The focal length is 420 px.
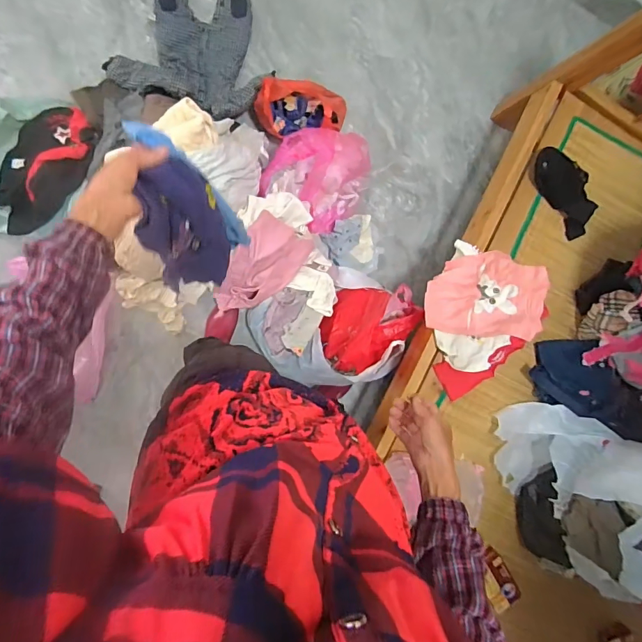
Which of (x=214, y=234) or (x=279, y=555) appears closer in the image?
(x=279, y=555)

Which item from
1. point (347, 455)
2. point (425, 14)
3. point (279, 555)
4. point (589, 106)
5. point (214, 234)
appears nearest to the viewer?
point (279, 555)

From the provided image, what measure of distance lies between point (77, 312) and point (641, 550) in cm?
106.0

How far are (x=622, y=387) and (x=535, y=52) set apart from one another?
3.575ft

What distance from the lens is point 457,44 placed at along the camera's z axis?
121.2 cm

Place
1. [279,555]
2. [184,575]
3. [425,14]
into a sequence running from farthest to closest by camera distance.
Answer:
1. [425,14]
2. [279,555]
3. [184,575]

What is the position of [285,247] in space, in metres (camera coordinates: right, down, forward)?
(-0.096, -0.201, 1.081)

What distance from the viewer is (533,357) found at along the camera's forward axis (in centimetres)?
108.4

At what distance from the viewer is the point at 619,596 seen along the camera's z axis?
920 mm

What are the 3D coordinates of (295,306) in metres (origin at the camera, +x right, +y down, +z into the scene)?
(-0.070, -0.047, 1.089)

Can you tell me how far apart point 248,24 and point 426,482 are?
1191 mm

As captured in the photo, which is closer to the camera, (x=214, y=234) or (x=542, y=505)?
(x=214, y=234)

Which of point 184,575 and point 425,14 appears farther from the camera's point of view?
point 425,14

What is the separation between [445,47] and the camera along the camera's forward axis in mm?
1211

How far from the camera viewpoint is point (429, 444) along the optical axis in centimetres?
57.9

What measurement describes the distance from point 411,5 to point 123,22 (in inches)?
33.12

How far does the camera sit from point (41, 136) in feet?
3.29

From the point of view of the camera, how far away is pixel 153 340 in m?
1.18

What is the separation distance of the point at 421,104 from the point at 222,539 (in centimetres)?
129.7

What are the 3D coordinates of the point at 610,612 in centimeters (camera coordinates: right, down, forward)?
(71.1, 70.7, 114.7)

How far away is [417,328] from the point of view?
1.11 m

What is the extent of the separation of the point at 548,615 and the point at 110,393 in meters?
1.32

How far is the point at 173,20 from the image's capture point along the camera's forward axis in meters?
1.04
